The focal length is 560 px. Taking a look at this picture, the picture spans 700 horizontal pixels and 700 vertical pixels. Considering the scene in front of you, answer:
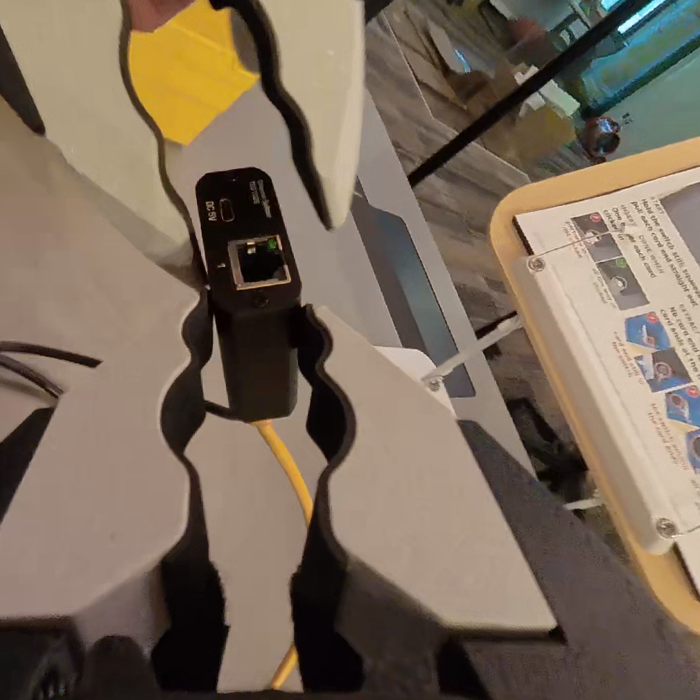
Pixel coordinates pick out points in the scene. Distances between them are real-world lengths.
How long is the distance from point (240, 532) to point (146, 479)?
0.967 feet

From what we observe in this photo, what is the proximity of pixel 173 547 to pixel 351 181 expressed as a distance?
116mm

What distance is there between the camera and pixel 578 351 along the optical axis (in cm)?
41.1

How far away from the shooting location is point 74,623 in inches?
2.27

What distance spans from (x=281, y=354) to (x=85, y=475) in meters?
0.07

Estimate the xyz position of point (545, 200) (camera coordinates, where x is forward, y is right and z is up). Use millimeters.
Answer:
(478, 146, 118)

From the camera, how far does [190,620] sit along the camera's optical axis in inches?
11.65

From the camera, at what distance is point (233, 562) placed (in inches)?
13.27

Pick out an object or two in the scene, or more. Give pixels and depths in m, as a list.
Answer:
- switch [245,245]: 0.136 m
- instruction sheet [673,375]: 0.431 m

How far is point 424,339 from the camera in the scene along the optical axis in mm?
653

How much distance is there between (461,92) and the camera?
415.1 centimetres

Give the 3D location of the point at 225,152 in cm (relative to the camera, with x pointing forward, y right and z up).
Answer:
(52.9, -12.6, 19.1)

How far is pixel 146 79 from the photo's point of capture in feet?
1.30

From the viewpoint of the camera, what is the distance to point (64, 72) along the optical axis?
0.381ft
